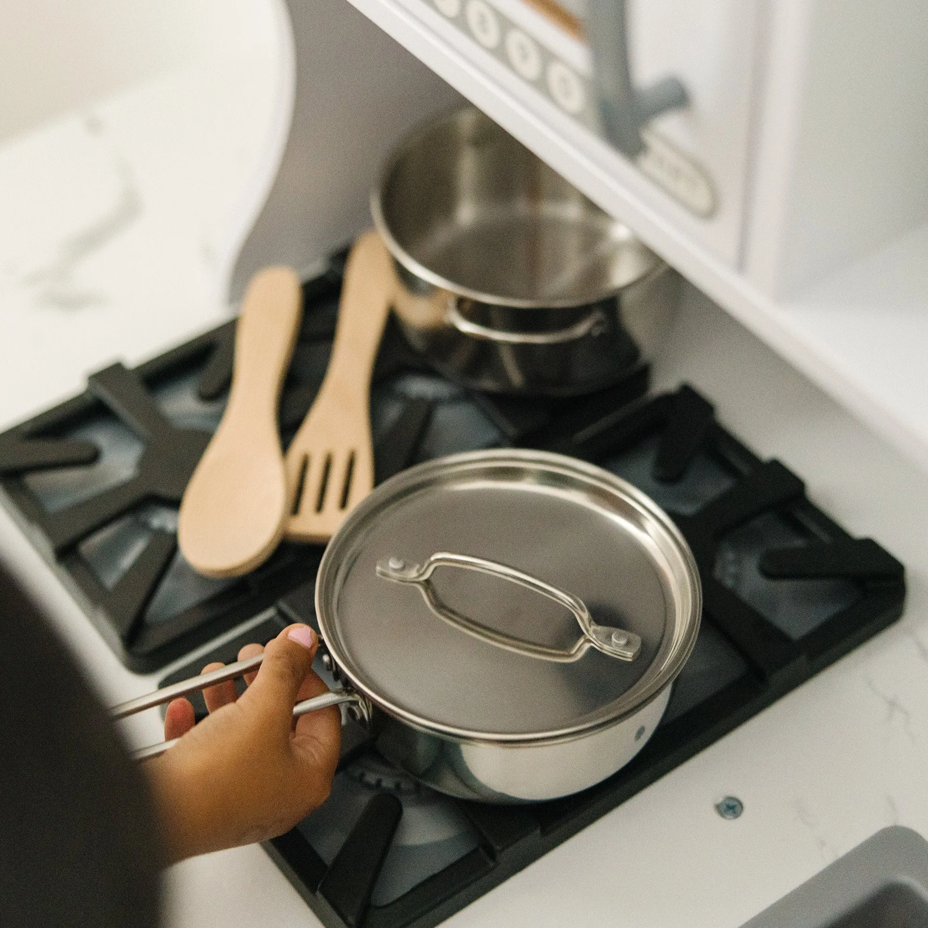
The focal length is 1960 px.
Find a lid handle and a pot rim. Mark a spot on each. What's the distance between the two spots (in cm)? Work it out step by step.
Lid handle: at (518, 646), depth ≈ 59.1 cm
Pot rim: at (520, 459), depth ≈ 64.9 cm
Difference in the image plane ≈ 5.7 cm
Depth difference = 64.9 - 59.1 = 5.8 cm
Total distance = sqrt(difference in the image plane^2 + depth difference^2) = sqrt(5.7^2 + 5.8^2) = 8.1 cm
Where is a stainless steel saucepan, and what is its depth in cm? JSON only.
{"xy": [505, 621], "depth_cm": 60.0}
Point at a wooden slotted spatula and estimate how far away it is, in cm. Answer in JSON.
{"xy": [341, 402], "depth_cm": 73.0}
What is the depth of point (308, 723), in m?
0.596
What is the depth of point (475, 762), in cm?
57.0
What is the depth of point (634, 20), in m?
0.497
